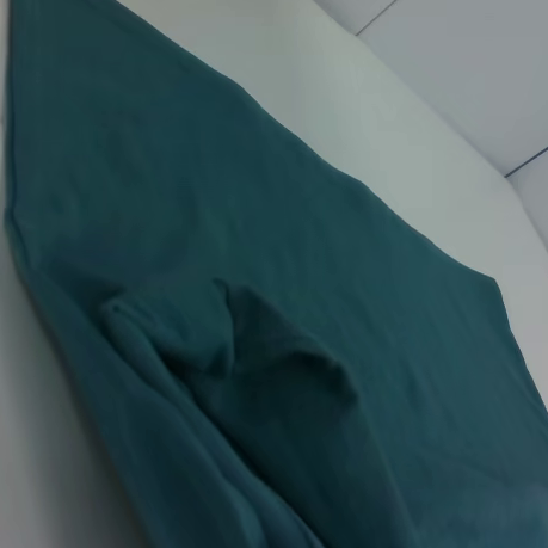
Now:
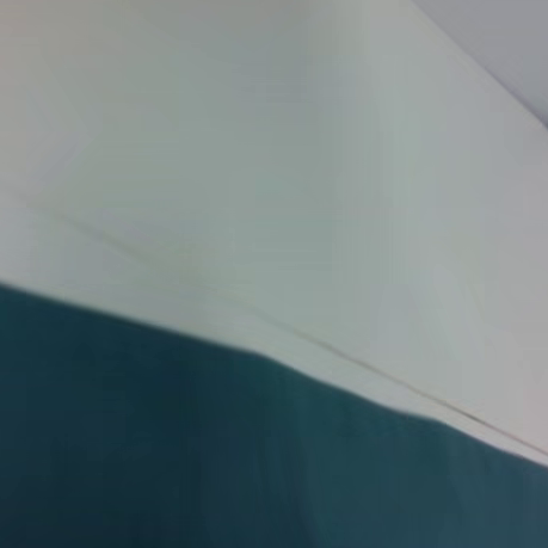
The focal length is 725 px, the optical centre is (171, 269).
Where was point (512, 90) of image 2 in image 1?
[472, 142]
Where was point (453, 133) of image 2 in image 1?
[427, 171]
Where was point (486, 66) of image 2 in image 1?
[448, 119]
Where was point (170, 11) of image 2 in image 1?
[181, 36]
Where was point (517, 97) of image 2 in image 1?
[477, 149]
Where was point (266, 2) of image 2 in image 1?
[260, 41]
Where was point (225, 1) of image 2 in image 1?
[226, 35]
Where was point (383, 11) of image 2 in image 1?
[357, 63]
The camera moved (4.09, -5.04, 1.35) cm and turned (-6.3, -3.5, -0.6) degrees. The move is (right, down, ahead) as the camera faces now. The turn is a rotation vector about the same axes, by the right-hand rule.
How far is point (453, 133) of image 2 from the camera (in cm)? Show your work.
Match in image 1: (427, 171)
Lens distortion: small
Without the rotation = (427, 171) rotated by (6.3, 3.5, 0.6) degrees = (486, 88)
Parallax in y = 88 − 133 = -45 px
Pixels from centre = 88 − 269 = -181 px
Depth = (focal length × move down − pixels from centre × move ahead) / parallax = (725 × (-5.04) − (-181) × 1.35) / (-45) = (-3654 − (-244.35)) / (-45) = -3409.65 / (-45) = 75.8 cm
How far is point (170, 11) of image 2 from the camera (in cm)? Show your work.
Match in image 1: (181, 36)
Lens distortion: small
Without the rotation = (181, 36) rotated by (6.3, 3.5, 0.6) degrees = (230, -56)
Parallax in y = -56 − 11 = -67 px
Pixels from centre = -56 − 269 = -325 px
Depth = (focal length × move down − pixels from centre × move ahead) / parallax = (725 × (-5.04) − (-325) × 1.35) / (-67) = (-3654 − (-438.75)) / (-67) = -3215.25 / (-67) = 48.0 cm
